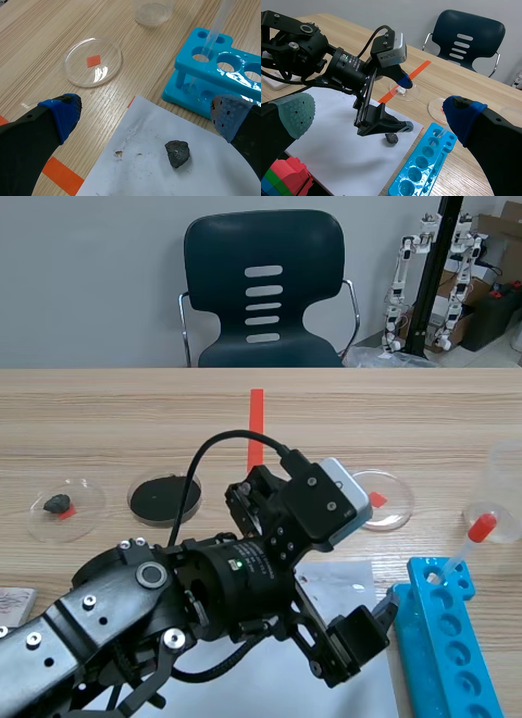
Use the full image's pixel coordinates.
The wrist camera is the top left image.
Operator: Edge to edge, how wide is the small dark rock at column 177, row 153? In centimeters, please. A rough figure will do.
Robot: 2
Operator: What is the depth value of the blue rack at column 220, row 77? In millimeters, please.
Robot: 127
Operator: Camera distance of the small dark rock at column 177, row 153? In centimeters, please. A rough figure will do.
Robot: 16
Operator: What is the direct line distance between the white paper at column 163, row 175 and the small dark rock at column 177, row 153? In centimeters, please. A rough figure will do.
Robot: 3
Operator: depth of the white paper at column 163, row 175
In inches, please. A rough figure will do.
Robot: 7
